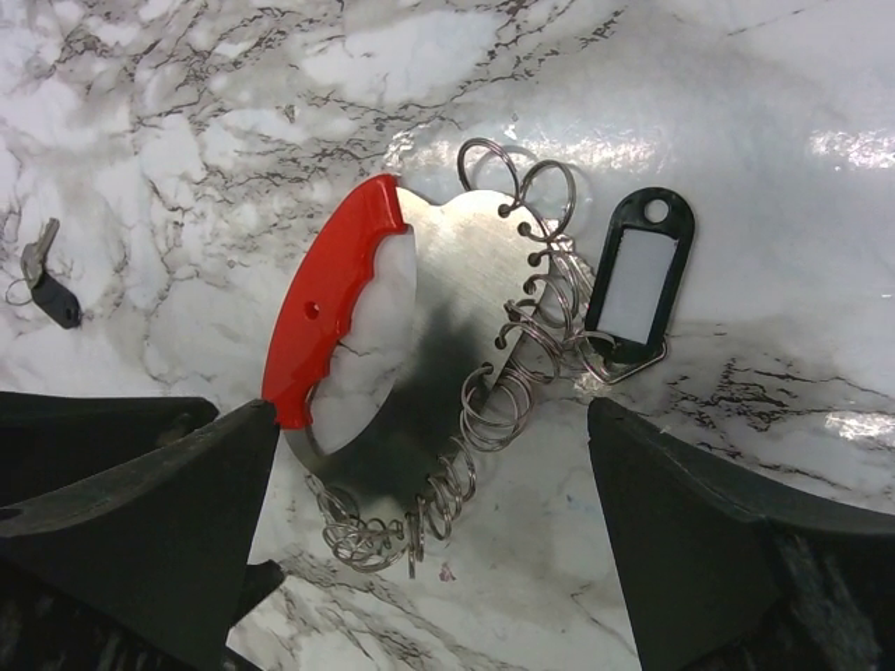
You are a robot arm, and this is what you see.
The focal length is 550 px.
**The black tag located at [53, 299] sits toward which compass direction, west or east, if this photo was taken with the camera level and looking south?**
east

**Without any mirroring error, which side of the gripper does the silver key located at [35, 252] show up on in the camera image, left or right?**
left

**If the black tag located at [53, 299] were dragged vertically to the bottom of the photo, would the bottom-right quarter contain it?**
no

